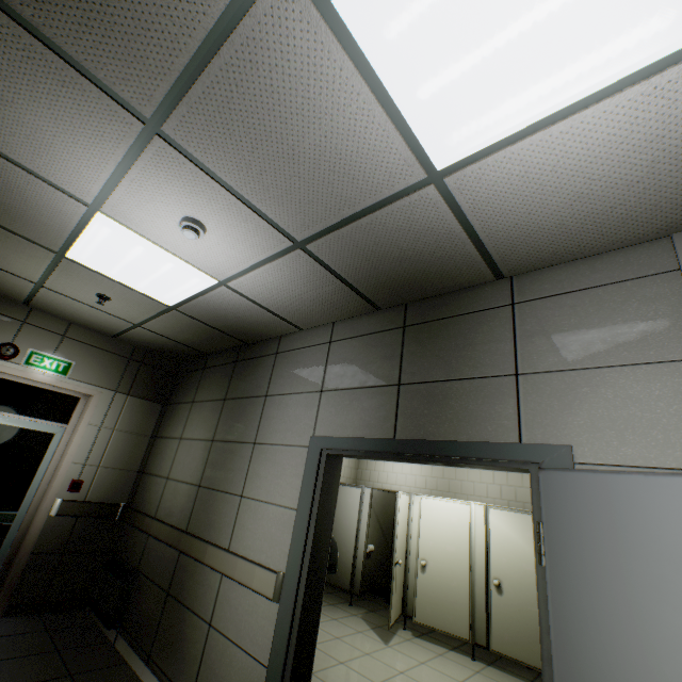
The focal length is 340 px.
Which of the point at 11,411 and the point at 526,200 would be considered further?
the point at 11,411

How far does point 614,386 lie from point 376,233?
1.51 meters

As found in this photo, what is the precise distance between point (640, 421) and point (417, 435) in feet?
3.82

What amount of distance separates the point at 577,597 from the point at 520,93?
2.01 meters

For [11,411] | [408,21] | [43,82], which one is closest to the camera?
[408,21]

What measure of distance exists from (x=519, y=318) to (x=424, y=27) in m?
1.60

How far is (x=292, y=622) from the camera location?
7.60ft

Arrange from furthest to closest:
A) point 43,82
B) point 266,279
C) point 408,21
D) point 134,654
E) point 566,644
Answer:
point 134,654
point 266,279
point 43,82
point 566,644
point 408,21

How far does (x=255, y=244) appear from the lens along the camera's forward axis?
7.90 feet

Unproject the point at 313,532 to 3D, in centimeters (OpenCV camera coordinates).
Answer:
(-20, 141, 251)

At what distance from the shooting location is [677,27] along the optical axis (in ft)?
3.51

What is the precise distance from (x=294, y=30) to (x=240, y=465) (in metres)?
3.33

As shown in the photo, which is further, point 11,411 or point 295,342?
point 11,411

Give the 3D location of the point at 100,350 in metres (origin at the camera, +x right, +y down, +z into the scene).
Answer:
(-3.37, 0.13, 4.78)

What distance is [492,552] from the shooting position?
16.3 ft

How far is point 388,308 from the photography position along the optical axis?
295 cm

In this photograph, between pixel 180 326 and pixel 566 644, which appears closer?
pixel 566 644

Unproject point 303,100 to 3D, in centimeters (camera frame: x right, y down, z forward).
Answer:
(-16, -102, 145)

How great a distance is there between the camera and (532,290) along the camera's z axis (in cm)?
218

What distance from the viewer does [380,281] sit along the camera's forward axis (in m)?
2.59

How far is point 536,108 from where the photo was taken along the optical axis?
134 cm

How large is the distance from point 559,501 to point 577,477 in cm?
13

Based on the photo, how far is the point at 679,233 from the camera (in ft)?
5.79
